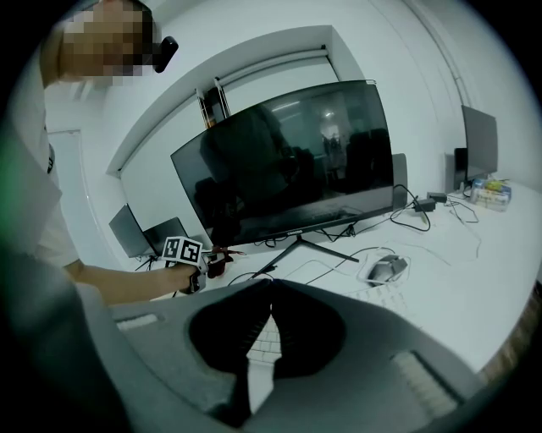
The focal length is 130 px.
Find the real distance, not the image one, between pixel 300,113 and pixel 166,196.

Around 109.0 cm.

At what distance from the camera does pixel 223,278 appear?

Estimated at 42.4 cm.

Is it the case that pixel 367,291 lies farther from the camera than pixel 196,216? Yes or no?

No

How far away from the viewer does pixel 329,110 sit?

Around 22.8 cm.

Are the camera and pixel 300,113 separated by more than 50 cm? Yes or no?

No

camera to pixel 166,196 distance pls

Around 84.7 cm.

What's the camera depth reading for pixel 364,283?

It's about 24.7 cm away.

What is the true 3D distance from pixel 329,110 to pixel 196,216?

Approximately 96.4 cm.

